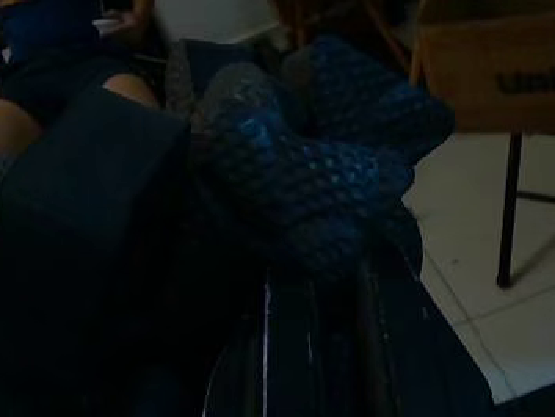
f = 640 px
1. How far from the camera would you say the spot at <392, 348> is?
74 mm, roughly.
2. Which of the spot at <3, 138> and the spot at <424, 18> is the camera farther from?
The spot at <3, 138> is further.
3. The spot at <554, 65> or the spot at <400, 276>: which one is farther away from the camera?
It would be the spot at <554, 65>.
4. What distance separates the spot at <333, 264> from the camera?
It's 84 mm away.
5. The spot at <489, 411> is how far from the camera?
About 72 mm from the camera.
